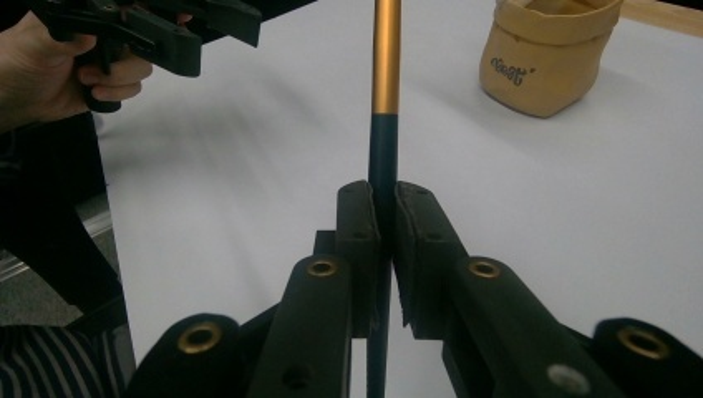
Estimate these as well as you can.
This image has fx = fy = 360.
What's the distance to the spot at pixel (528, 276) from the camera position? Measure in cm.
19.4 centimetres
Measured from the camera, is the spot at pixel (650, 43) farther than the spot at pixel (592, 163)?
yep
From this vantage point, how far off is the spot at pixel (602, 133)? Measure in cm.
25.5 centimetres
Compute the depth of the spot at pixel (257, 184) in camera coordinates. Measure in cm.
27.4 centimetres
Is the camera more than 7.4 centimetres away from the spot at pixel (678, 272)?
yep
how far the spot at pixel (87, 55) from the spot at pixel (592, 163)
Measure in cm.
35.1 centimetres
